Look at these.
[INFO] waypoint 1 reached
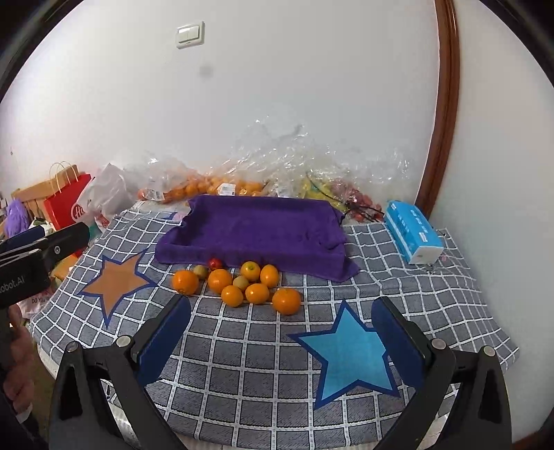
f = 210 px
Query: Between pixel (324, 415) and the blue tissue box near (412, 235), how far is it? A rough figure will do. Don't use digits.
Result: Thirty-six centimetres.
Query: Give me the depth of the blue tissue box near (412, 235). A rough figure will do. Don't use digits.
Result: Thirty-eight centimetres.
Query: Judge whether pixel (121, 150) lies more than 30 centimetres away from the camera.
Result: Yes.
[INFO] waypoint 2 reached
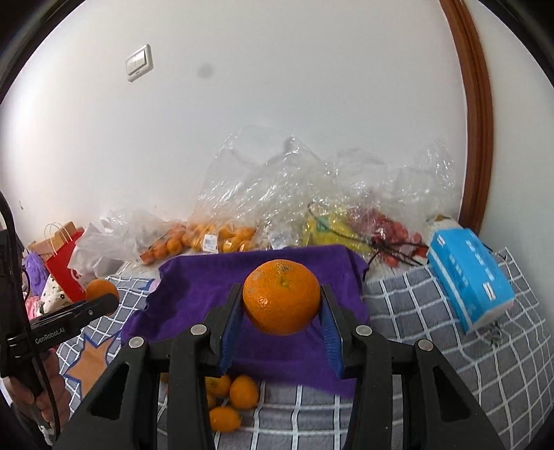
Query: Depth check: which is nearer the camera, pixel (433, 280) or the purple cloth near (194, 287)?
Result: Pixel (433, 280).
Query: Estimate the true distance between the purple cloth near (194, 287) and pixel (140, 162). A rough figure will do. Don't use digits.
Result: Thirty-eight centimetres.
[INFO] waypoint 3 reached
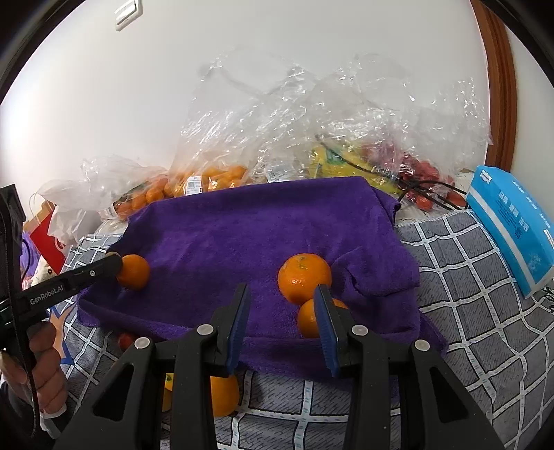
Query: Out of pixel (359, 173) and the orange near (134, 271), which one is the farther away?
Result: Pixel (359, 173).
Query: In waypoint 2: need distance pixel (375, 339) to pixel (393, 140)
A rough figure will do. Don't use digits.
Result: Forty-five centimetres.
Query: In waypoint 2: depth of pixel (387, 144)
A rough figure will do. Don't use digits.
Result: Thirty-nine centimetres.
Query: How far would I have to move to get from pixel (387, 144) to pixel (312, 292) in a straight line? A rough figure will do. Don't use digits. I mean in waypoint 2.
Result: Forty-two centimetres.
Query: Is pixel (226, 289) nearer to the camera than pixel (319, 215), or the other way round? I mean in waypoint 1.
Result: Pixel (226, 289).
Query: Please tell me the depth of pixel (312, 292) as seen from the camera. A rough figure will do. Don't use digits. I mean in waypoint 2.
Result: Ten centimetres.
